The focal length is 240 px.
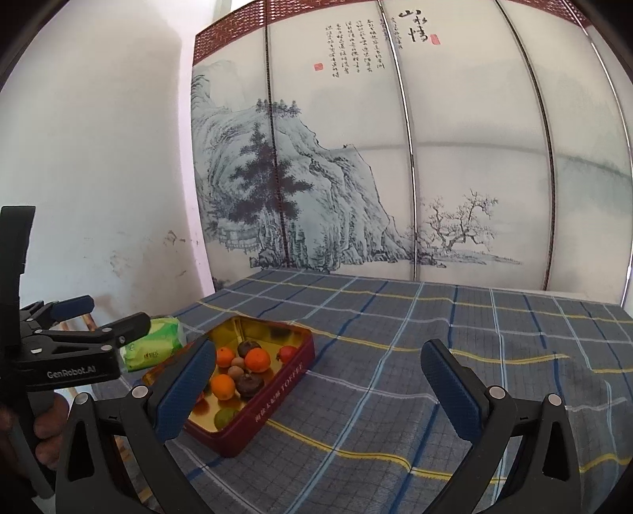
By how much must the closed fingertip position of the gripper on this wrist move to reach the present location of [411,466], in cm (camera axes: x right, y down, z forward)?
(9.6, 16.9, 4.5)

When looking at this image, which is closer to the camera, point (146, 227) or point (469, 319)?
point (469, 319)

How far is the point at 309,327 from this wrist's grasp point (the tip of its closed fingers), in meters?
0.371

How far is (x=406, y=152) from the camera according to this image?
69.3 cm

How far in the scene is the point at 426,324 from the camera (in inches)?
17.66

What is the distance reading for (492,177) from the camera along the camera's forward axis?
1.885ft

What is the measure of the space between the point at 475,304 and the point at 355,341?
322mm

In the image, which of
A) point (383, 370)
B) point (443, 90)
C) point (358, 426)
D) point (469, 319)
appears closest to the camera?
point (358, 426)

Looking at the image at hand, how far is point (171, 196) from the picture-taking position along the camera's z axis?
1036 millimetres

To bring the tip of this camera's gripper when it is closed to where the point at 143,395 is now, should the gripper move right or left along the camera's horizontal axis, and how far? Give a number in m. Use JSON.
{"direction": "left", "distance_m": 0.060}

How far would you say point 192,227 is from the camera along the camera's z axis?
1.154 meters

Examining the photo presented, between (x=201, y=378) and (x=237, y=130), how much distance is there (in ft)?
3.468

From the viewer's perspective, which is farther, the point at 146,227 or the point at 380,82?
the point at 146,227

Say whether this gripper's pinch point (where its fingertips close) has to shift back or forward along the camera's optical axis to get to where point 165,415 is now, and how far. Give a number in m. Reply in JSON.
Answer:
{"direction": "back", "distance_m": 0.071}

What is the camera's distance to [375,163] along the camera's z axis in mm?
743

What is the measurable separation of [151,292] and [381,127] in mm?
1207

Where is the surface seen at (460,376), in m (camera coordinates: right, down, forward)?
(0.054, 0.041, 0.074)

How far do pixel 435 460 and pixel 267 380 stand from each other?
26.4cm

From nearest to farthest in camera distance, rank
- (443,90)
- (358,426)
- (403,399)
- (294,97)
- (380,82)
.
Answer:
(358,426), (403,399), (443,90), (380,82), (294,97)

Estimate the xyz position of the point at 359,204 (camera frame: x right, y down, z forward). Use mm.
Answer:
(144, -219, 809)

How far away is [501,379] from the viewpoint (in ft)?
0.848

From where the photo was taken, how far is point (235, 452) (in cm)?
20.4

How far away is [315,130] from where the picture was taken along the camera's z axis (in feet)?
2.544

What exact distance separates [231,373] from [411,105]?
877mm

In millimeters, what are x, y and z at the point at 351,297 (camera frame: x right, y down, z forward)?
(88, 77, 616)

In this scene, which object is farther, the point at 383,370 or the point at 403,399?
the point at 383,370

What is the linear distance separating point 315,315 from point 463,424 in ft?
1.595
